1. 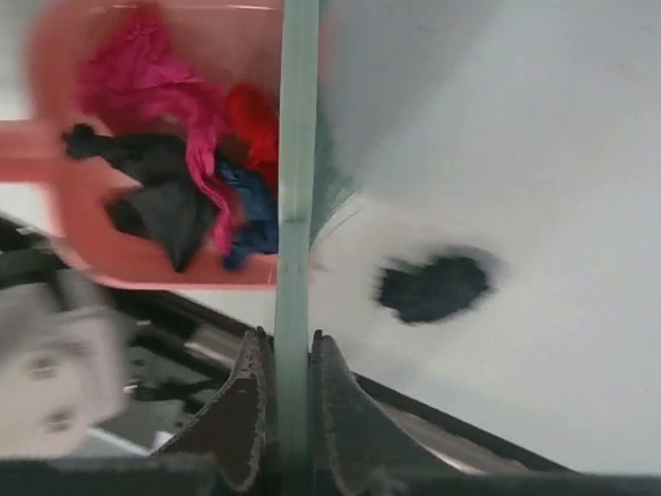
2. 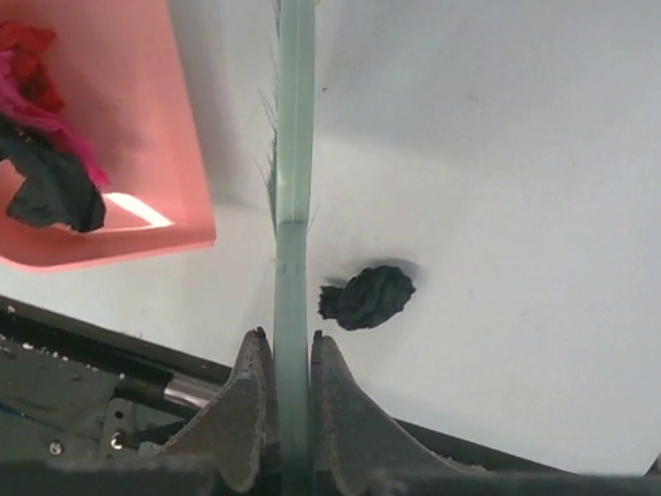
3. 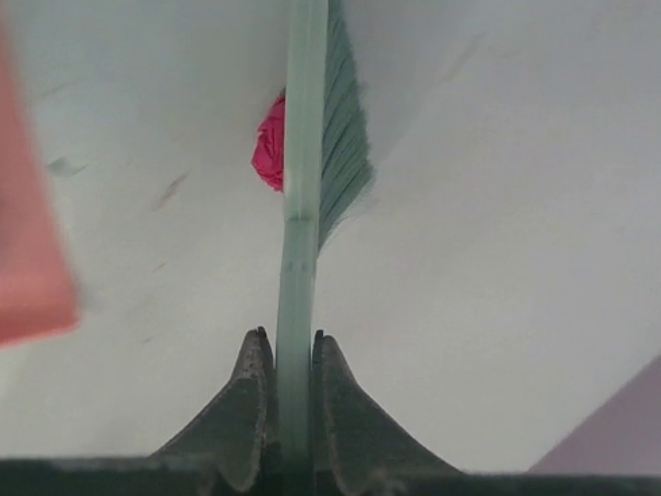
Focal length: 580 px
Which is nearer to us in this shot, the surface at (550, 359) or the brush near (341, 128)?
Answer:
the brush near (341, 128)
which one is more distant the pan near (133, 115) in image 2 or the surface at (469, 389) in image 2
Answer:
the surface at (469, 389) in image 2
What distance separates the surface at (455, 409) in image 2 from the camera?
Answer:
roughly 38.8 centimetres
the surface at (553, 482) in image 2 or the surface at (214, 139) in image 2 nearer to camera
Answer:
the surface at (553, 482) in image 2
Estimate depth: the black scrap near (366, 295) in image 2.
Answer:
roughly 34.8 centimetres
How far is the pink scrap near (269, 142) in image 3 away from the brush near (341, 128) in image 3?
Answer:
roughly 3.2 centimetres
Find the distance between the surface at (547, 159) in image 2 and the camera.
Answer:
roughly 32.9 centimetres
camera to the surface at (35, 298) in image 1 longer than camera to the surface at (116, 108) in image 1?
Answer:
no
